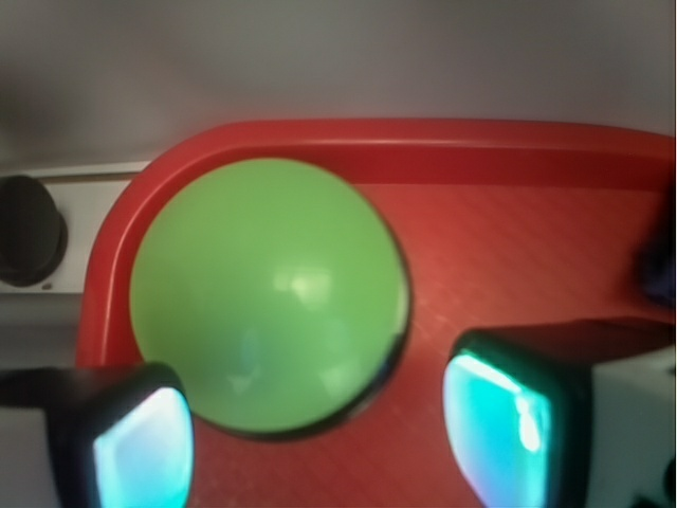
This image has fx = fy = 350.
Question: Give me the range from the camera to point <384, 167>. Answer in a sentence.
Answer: That's 12.5cm.

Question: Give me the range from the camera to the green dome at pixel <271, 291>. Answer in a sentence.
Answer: That's 8.5cm.

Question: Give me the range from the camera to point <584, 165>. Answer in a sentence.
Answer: That's 12.1cm.

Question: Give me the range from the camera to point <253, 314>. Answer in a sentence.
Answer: That's 8.4cm.

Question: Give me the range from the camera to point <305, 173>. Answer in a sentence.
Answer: That's 9.5cm.

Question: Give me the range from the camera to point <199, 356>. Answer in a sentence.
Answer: That's 8.3cm.

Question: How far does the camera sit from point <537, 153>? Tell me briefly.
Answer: 11.8cm from the camera.

